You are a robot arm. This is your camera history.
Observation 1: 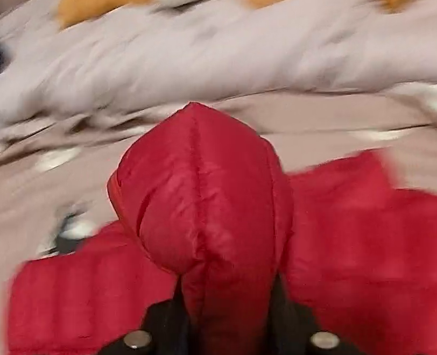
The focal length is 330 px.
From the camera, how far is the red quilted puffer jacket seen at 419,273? 17.4 centimetres
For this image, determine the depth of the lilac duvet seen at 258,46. 33.5 centimetres
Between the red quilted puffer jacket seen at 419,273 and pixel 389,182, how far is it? 8.4 centimetres
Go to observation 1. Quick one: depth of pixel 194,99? 35.8 centimetres
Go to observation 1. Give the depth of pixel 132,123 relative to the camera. 38.5 centimetres
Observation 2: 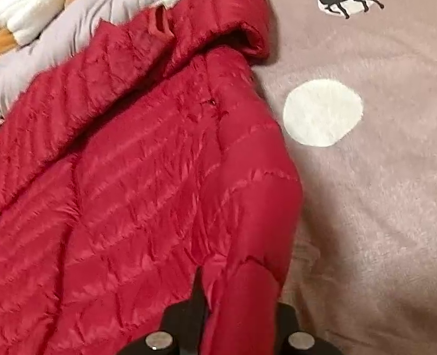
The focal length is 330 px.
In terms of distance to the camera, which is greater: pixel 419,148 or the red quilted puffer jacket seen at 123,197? the red quilted puffer jacket seen at 123,197
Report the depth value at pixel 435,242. 16.6 centimetres
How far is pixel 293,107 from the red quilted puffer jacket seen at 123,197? 15.9 centimetres
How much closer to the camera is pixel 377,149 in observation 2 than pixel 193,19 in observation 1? 22.2 centimetres
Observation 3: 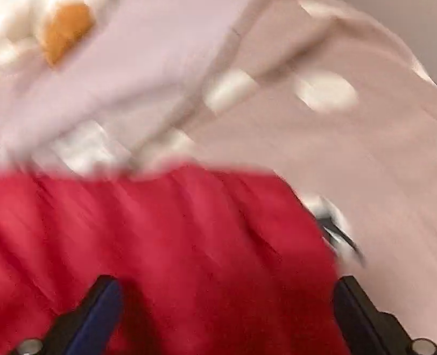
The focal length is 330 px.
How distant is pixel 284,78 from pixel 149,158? 20.1 centimetres
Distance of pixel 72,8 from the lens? 48.8 centimetres
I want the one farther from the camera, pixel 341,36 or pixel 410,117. pixel 341,36
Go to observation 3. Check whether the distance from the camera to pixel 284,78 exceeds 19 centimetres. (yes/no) yes
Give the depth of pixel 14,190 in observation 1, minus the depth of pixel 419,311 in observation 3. 17.1 centimetres
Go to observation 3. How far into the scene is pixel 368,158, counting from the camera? 30.6 centimetres
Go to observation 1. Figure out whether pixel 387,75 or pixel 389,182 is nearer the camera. pixel 389,182
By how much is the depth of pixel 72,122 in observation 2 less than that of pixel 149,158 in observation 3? 5.2 centimetres
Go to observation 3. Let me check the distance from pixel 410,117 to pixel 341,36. 17.2 centimetres
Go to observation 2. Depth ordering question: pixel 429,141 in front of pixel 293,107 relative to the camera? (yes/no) yes
